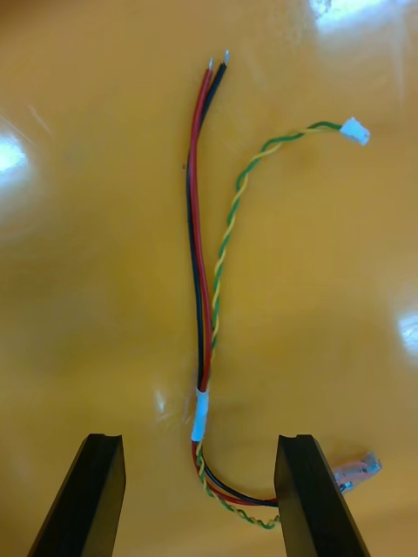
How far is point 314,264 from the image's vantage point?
0.11m

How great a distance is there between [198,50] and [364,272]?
3.15 inches

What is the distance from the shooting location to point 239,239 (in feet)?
0.35

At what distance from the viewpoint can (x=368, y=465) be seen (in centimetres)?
13.5

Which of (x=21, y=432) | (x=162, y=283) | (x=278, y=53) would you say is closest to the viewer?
(x=278, y=53)

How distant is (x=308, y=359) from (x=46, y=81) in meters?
0.12

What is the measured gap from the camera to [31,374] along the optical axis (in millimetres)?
126

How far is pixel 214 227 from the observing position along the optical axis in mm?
104

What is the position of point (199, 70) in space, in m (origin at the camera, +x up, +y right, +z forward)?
(0.054, 0.000, 0.089)

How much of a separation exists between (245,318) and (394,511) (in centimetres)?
11.8

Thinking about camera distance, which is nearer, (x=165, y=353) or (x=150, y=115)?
(x=150, y=115)

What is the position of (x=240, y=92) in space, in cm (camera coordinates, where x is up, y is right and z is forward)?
(4.9, 1.0, 9.1)

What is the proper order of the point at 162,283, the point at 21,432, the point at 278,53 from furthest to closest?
the point at 21,432
the point at 162,283
the point at 278,53

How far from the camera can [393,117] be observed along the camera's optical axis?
92 millimetres

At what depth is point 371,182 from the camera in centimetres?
9.8

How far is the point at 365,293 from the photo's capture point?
0.365 feet

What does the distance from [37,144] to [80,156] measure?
0.040 ft

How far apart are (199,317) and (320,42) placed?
8.4 cm

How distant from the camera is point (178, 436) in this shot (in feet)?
0.44

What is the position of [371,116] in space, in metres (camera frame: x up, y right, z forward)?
(0.044, 0.046, 0.092)

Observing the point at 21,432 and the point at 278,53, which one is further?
the point at 21,432

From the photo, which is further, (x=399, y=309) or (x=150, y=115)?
(x=399, y=309)
